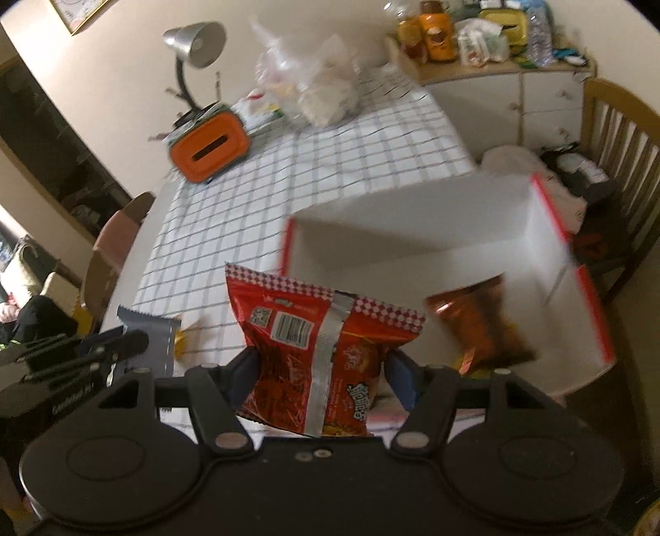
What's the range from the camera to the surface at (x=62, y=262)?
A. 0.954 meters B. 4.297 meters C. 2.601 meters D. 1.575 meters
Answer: D
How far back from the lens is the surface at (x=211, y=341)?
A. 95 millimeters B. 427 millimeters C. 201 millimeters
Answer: B
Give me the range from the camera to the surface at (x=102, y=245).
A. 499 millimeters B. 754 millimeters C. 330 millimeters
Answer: B
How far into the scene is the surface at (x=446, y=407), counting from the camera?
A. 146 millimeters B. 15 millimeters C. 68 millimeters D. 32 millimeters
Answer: C
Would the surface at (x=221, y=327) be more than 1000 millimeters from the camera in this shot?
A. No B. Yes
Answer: A
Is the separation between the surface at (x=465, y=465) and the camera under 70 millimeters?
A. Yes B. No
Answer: A
